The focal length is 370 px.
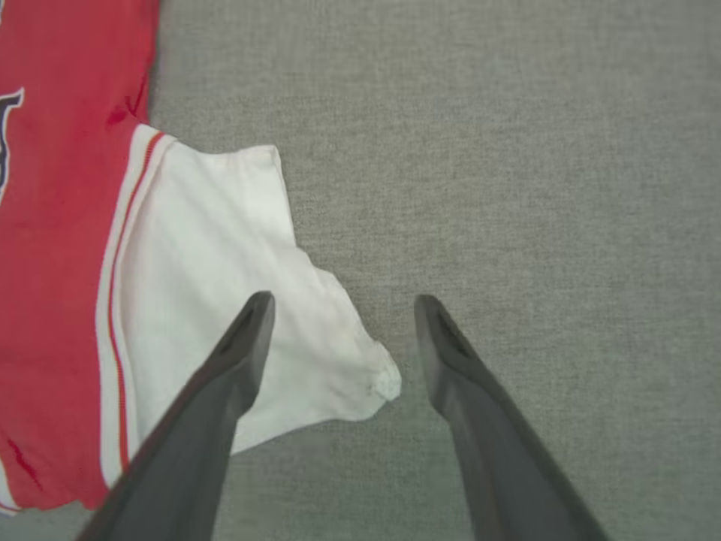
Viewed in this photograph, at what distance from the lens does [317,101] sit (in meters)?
0.158

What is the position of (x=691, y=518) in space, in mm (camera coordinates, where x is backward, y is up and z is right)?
(-136, -89, 119)

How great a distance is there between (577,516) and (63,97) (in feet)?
0.746

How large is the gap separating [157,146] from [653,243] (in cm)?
20.4

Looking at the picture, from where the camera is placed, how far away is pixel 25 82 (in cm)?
15.7

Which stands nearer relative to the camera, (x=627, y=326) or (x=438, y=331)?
(x=438, y=331)

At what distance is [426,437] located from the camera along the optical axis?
0.142 m

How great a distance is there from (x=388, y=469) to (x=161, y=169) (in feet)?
0.507

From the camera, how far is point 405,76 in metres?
0.157

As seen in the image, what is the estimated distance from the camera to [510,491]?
61mm

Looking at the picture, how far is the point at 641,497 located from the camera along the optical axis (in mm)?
138

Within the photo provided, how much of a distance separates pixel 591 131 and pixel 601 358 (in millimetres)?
88

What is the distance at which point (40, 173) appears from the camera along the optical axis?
150 millimetres

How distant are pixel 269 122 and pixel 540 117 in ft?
0.368

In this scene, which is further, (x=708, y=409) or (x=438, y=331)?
(x=708, y=409)

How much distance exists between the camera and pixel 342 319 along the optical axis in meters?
0.141

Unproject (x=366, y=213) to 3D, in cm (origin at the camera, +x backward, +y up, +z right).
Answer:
(-15.1, 2.3, 0.2)

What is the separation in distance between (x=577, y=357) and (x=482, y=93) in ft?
0.361

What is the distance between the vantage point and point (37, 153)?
0.497 feet

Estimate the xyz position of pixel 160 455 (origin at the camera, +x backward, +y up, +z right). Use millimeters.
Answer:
(-58, -31, -33)

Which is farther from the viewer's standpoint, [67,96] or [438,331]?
[67,96]
